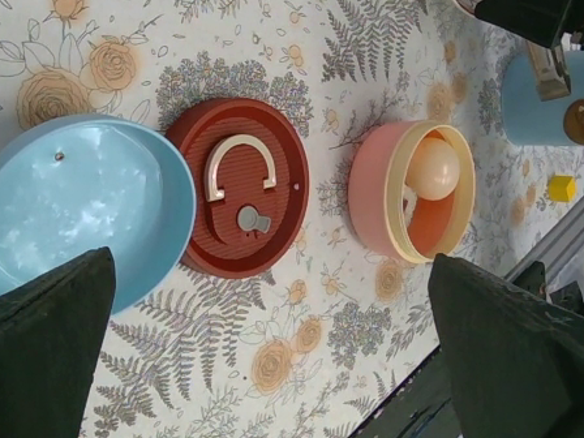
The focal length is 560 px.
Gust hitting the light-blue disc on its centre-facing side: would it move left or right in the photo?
left
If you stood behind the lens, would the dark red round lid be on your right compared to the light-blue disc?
yes
